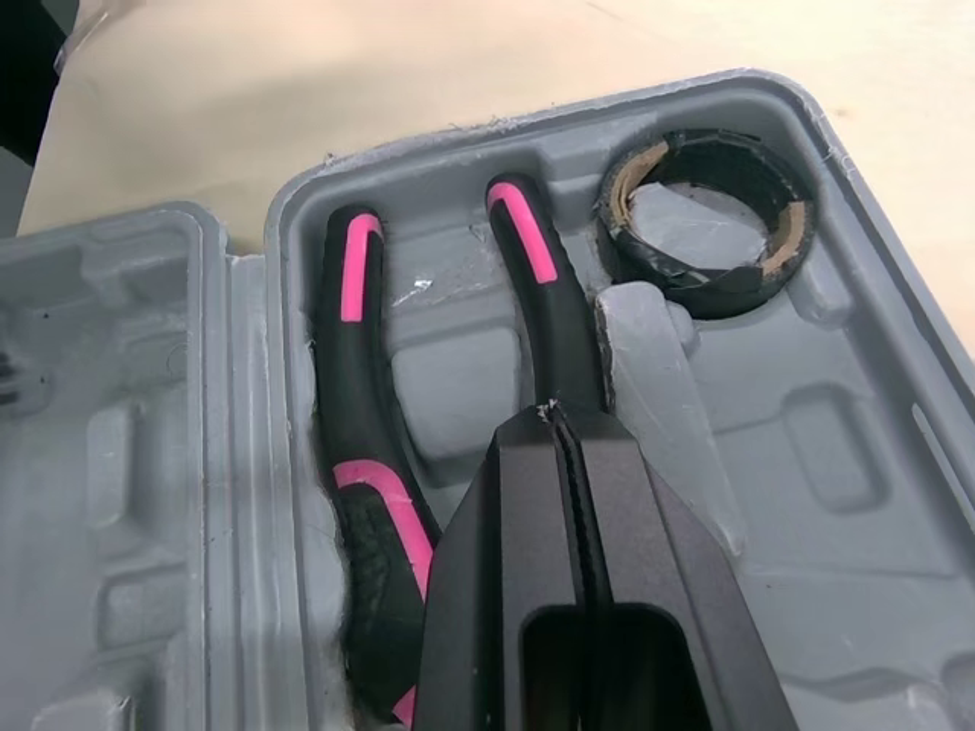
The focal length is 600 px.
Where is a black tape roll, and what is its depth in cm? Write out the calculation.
Location: (722, 160)
Endpoints: (613, 166), (795, 267)
Size in pixels = √((795 − 613)² + (267 − 166)²) = 208 px
Real size ≈ 4.3 cm
Distance = focal length × real size / size in pixels = 600 × 4.3 / 208 = 12.4 cm
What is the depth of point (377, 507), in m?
0.10
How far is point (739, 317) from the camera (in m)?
0.12
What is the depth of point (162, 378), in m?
0.12
